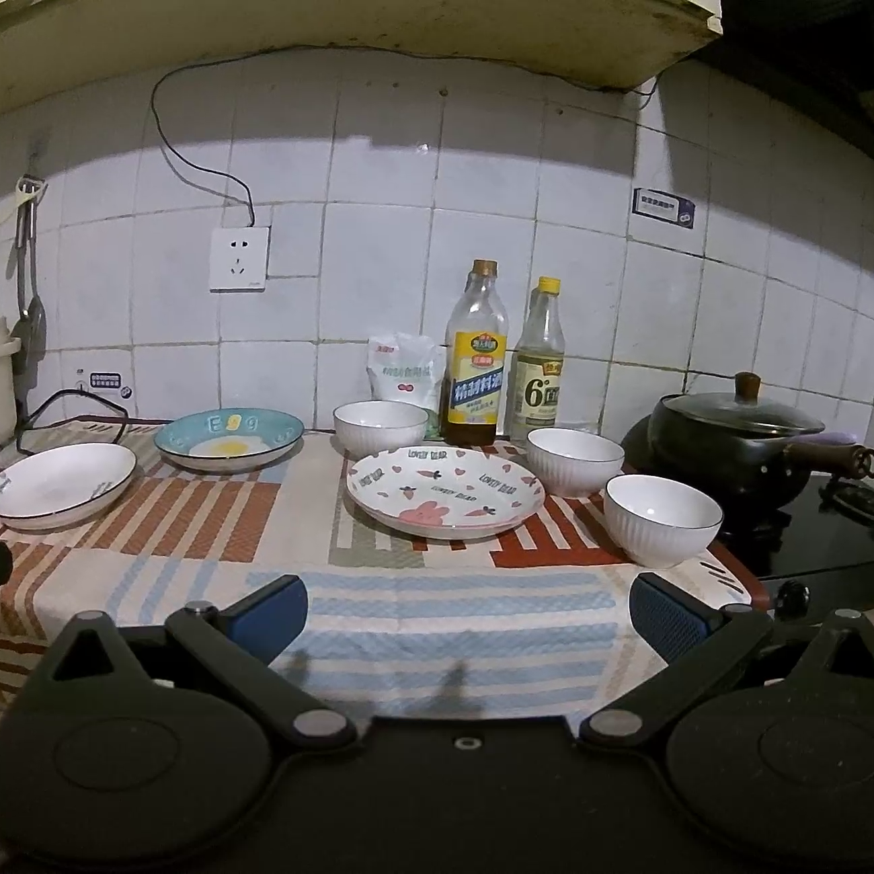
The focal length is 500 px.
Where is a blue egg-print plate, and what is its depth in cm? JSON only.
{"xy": [230, 438], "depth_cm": 63.6}
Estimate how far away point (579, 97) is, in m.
0.604
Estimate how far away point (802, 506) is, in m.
0.734
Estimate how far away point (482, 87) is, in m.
0.581
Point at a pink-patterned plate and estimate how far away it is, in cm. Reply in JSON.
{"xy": [444, 492], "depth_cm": 54.6}
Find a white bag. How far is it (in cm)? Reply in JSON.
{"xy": [403, 373], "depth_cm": 70.4}
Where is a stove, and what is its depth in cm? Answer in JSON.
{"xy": [850, 563], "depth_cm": 55.7}
